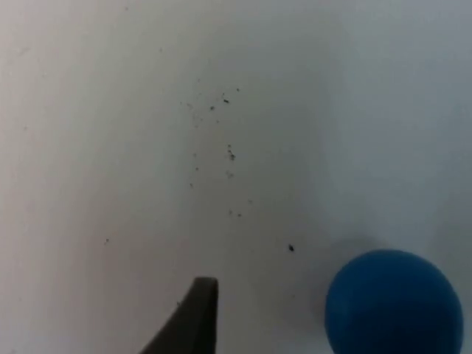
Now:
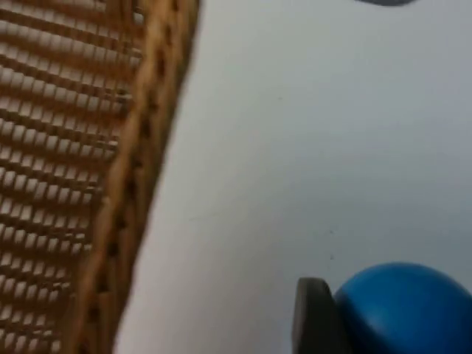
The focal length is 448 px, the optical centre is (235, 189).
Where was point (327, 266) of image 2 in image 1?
[223, 210]
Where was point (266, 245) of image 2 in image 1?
[95, 191]
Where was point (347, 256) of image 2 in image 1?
[261, 181]
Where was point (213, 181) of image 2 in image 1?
out of view
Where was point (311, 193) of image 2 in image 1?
[171, 62]
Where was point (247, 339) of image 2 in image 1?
out of view
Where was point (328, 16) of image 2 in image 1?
out of view
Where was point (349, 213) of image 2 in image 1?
[254, 91]
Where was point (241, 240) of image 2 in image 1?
[41, 190]
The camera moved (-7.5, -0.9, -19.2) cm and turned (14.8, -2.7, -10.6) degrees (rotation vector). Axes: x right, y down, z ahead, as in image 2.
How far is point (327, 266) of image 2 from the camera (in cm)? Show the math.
In image 1: (223, 210)
Lens distortion: small
Without the rotation = (223, 210) rotated by (-14.8, 2.7, 10.6) degrees = (229, 329)
Disparity in x = 229 - 327 = -98 px
Pixels from centre = 229 - 235 = -6 px
Depth = (focal length * move right - pixels from centre * move ahead) / disparity = (448 * (-7.5) - (-6) * (-19.2)) / (-98) = (-3360 - 115.2) / (-98) = -3475.2 / (-98) = 35.5 cm
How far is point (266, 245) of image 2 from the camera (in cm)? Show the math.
In image 1: (95, 191)
Lens distortion: small
Without the rotation = (95, 191) rotated by (-14.8, 2.7, 10.6) degrees = (106, 283)
Disparity in x = 106 - 266 = -160 px
Pixels from centre = 106 - 235 = -129 px
Depth = (focal length * move right - pixels from centre * move ahead) / disparity = (448 * (-7.5) - (-129) * (-19.2)) / (-160) = (-3360 - 2476.8) / (-160) = -5836.8 / (-160) = 36.5 cm
